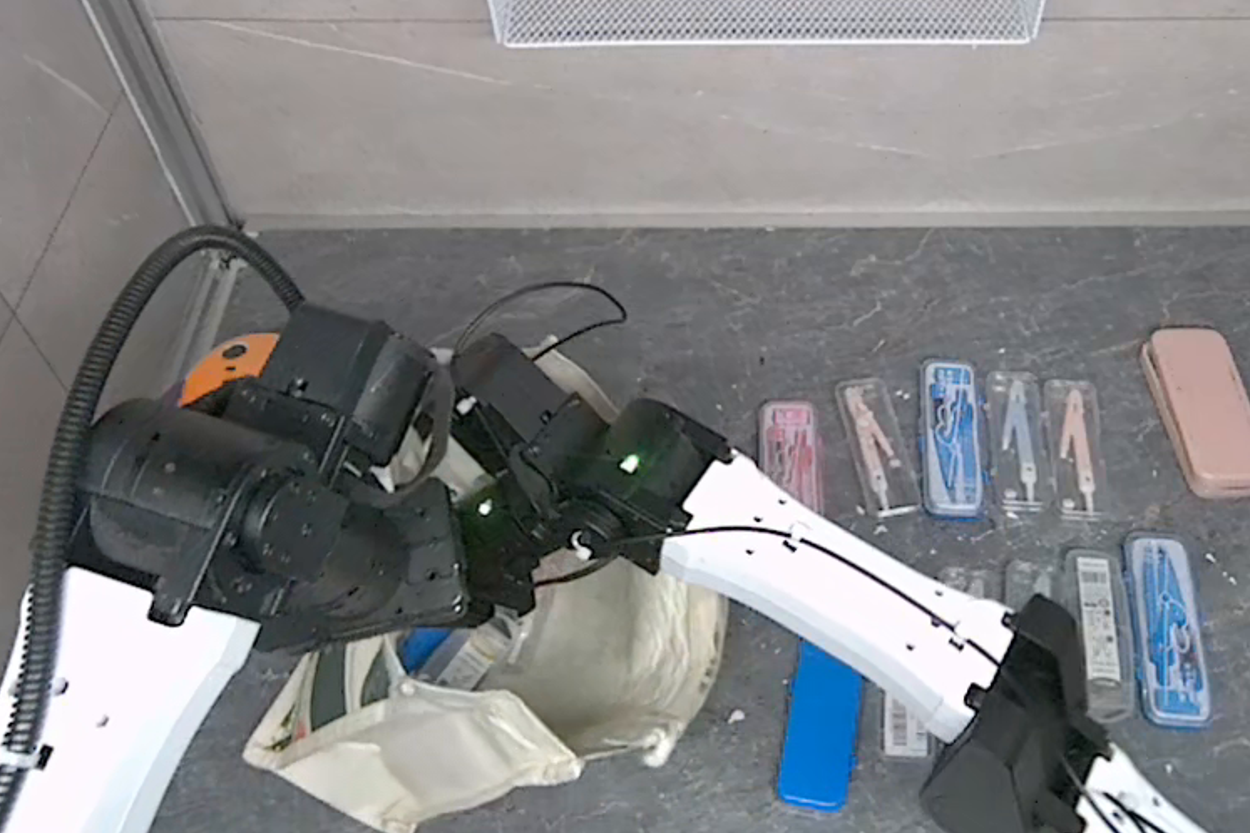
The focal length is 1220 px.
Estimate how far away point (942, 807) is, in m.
0.648
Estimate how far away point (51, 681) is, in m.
0.401
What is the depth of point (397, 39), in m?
1.099
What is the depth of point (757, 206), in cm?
125.5
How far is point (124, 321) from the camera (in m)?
0.458
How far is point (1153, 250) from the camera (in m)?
1.220
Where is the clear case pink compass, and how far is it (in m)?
(889, 472), 1.028 m
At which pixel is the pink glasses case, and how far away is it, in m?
(1210, 412), 1.063 m
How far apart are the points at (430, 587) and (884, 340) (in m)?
0.629
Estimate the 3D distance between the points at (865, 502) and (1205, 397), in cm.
31.6
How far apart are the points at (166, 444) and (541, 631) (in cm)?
53.3
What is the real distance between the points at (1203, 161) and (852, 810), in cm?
73.0
